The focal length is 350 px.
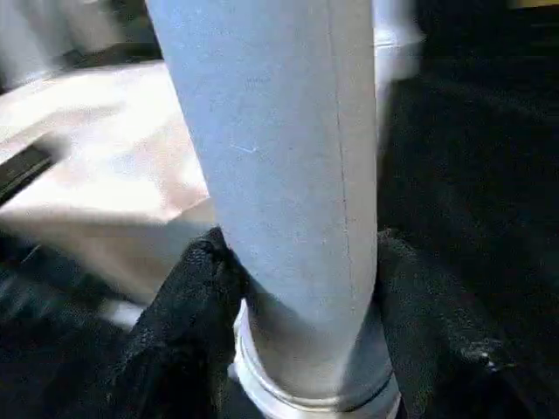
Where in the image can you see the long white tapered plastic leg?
(279, 174)

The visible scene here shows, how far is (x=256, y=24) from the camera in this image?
54 mm
